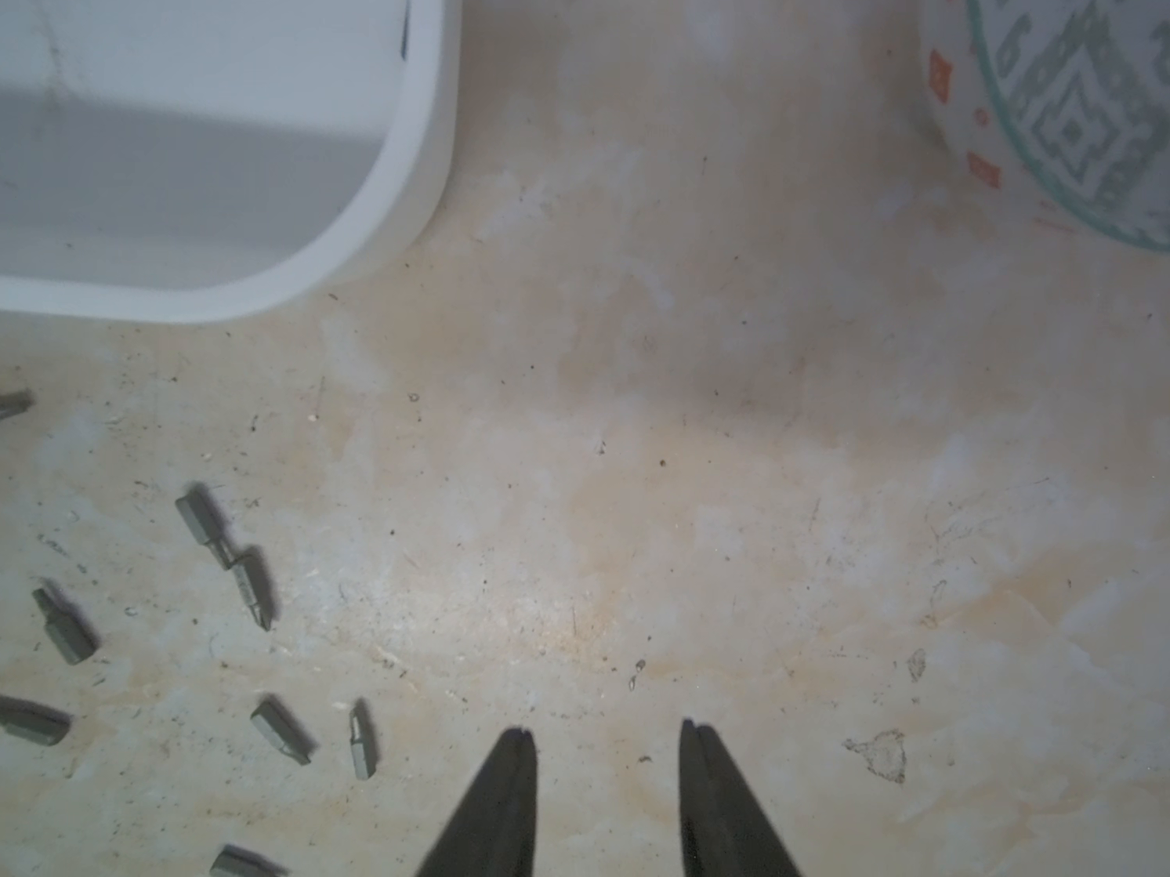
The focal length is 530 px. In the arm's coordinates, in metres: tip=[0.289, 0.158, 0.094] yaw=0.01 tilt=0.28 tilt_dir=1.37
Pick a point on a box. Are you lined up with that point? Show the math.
Box: pixel (422, 141)
Going straight down, the gripper lands at: (599, 542)
Error right in the picture ≈ -0.033 m
Error up in the picture ≈ 0.096 m
Picture right, in the arm's axes = (cos(yaw), sin(yaw)) = (cos(0.01), sin(0.01)) = (1.000, 0.010)
Picture up, in the arm's axes = (-sin(yaw), cos(yaw)) = (-0.010, 1.000)
Move = error right × picture right + error up × picture up = -0.033 × (1.000, 0.010) + 0.096 × (-0.010, 1.000) = (-0.034, 0.096) m
New position = tip + move = (0.289, 0.158) + (-0.034, 0.096) = (0.255, 0.254) m
Length of the move = √((-0.034)² + 0.096²) = 0.102 m
Lined up (within 0.02 m)? 0.102 ≥ 0.02, so no
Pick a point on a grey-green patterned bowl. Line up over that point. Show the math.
Grey-green patterned bowl: pixel (1169, 84)
Going straight down, the gripper lands at: (599, 542)
Error right in the picture ≈ 0.154 m
Error up in the picture ≈ 0.127 m
Picture right, in the arm's axes = (cos(yaw), sin(yaw)) = (cos(0.01), sin(0.01)) = (1.000, 0.010)
Picture up, in the arm's axes = (-sin(yaw), cos(yaw)) = (-0.010, 1.000)
Move = error right × picture right + error up × picture up = 0.154 × (1.000, 0.010) + 0.127 × (-0.010, 1.000) = (0.153, 0.129) m
New position = tip + move = (0.289, 0.158) + (0.153, 0.129) = (0.442, 0.287) m
Length of the move = √(0.153² + 0.129²) = 0.200 m
Lined up already (within 0.02 m)? 0.200 ≥ 0.02, so no
